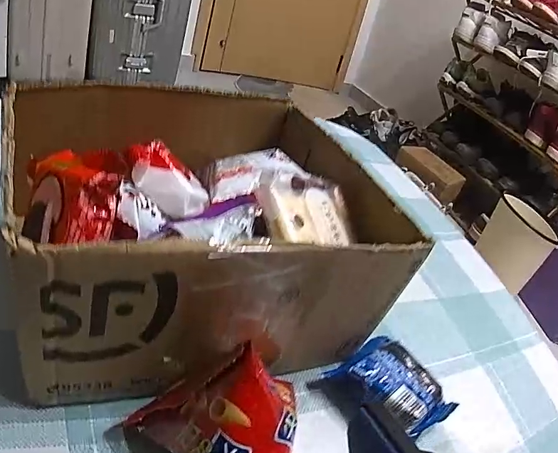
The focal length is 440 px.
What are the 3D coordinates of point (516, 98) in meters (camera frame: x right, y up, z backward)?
(1.309, 0.699, -2.046)

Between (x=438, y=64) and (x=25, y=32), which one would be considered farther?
(x=438, y=64)

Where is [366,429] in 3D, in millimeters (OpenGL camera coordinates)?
(25, -50, -102)

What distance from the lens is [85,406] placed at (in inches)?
9.35

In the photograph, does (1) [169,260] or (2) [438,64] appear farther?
(2) [438,64]

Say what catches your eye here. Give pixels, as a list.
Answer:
- shoe rack (532, 72)

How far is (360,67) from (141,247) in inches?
144.24

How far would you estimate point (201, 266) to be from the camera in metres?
0.19

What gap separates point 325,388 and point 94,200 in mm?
216

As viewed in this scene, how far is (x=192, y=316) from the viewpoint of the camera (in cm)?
21.1

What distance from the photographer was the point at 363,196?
33.5 centimetres

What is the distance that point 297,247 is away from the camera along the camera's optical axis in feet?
0.68

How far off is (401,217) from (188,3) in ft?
6.99

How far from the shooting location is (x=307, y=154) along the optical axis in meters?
0.39

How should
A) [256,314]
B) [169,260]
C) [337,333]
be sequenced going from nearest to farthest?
[169,260], [256,314], [337,333]

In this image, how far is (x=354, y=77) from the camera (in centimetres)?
355.5

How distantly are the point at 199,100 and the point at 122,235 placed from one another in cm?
15.1

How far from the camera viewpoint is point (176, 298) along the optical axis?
0.20 m
